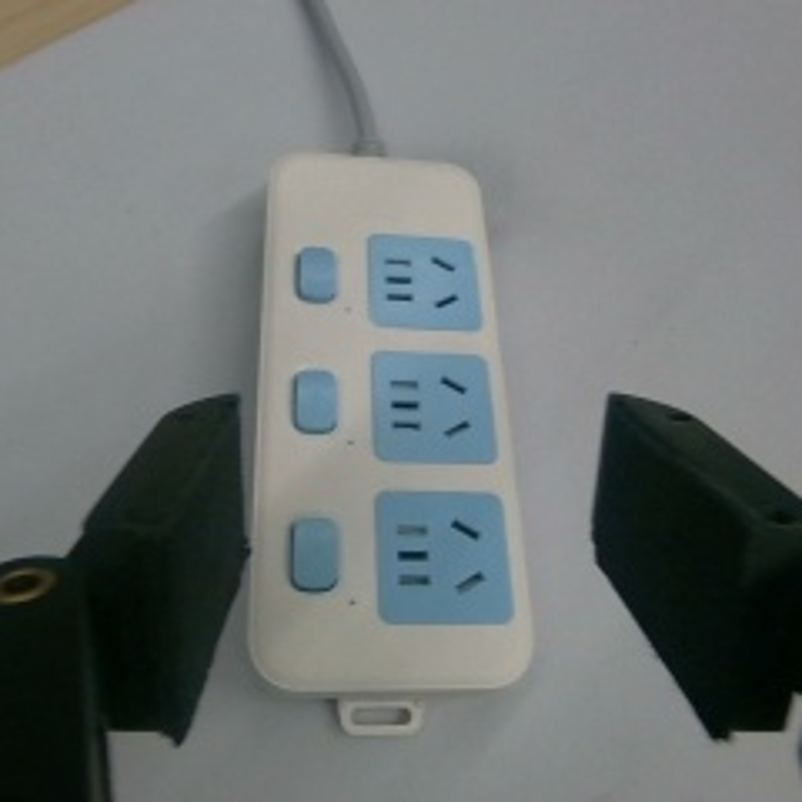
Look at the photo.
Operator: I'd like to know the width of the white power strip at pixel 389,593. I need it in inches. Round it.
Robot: 3
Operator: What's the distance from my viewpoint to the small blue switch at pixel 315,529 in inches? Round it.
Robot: 7
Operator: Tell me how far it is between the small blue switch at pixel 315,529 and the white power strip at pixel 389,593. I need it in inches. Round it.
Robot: 1
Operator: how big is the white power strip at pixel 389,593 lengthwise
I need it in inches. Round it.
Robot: 7
